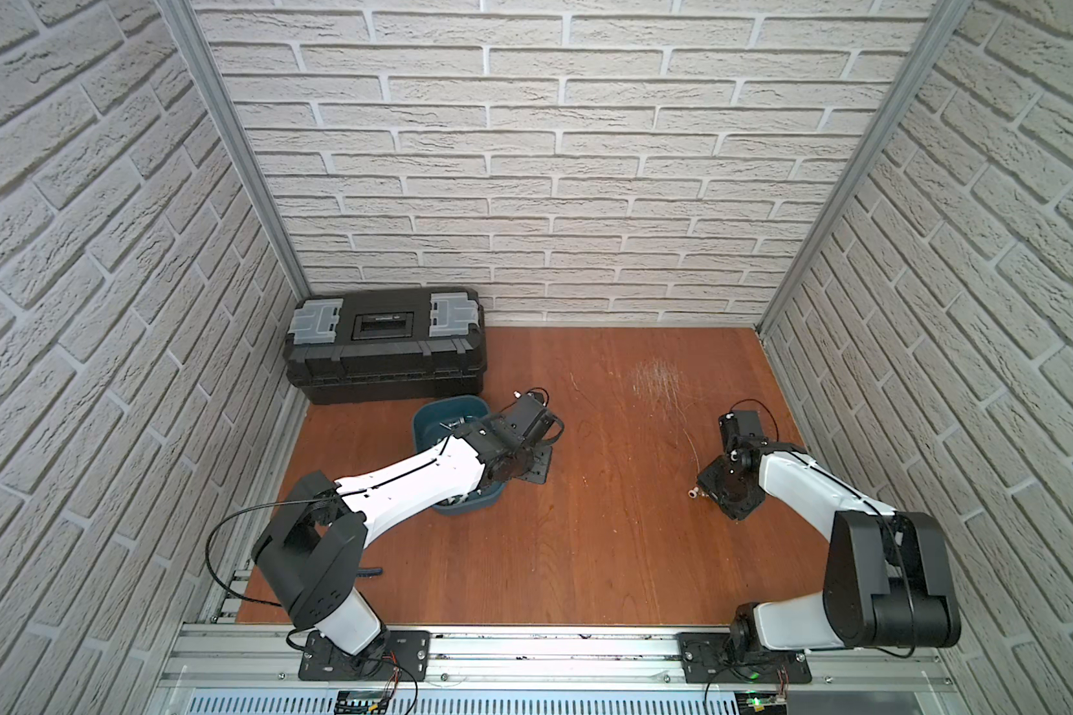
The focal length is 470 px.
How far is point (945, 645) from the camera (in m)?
0.44
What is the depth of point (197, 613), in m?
0.82
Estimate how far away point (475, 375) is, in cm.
100.1
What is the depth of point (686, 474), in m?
0.97
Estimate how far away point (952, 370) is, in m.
0.72
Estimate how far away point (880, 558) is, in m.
0.45
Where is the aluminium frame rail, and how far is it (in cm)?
(466, 657), 76.9 cm
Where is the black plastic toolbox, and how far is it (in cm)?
(378, 344), 94.8 cm
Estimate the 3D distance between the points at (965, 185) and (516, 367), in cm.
85.1
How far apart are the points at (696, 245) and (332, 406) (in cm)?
91.6
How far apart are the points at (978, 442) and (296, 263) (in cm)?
131.1
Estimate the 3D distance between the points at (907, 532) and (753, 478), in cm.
19.8
